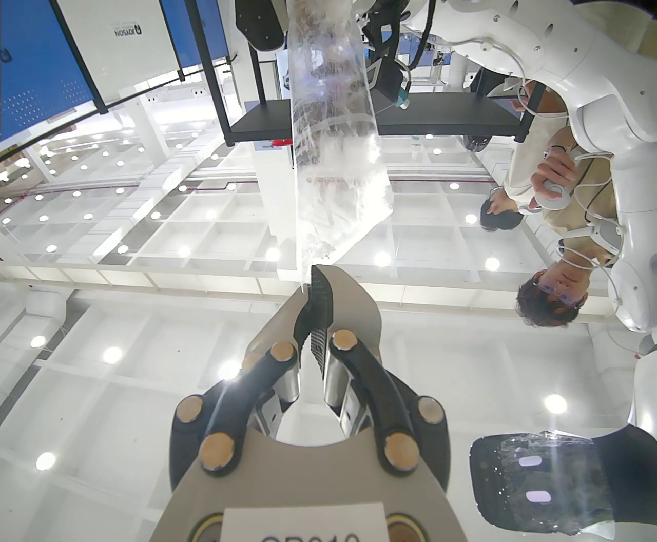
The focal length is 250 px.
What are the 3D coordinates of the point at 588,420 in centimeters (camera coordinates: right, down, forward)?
(333.8, 172.8, 280.6)

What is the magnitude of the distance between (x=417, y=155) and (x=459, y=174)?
1.163m

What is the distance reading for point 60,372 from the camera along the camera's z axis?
431.3cm

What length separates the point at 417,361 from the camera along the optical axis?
3548 mm

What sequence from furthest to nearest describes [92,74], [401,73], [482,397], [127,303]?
[127,303]
[482,397]
[92,74]
[401,73]

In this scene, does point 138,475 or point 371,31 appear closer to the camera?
point 371,31

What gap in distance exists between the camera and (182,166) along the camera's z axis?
17.541 feet

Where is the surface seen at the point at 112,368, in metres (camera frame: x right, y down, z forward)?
(-3.591, 1.545, 4.216)

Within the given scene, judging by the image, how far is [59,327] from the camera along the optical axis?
4.691 m

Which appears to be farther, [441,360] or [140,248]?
[140,248]

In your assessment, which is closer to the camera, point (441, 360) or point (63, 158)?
point (441, 360)

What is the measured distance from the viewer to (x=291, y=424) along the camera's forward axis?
355.5 centimetres

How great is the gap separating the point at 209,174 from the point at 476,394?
680.7cm

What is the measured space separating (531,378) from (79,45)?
5779mm

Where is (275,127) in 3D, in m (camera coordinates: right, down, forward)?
(-0.126, -0.415, 0.666)

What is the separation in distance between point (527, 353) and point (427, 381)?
151.9 centimetres

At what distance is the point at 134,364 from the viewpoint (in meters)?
4.222

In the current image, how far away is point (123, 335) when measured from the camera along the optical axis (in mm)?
4484

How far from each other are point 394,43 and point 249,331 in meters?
4.311

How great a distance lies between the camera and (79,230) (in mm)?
5040

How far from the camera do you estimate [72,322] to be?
480.8 cm

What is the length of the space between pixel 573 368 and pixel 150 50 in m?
6.161

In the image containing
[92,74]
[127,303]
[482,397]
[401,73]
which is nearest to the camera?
[401,73]
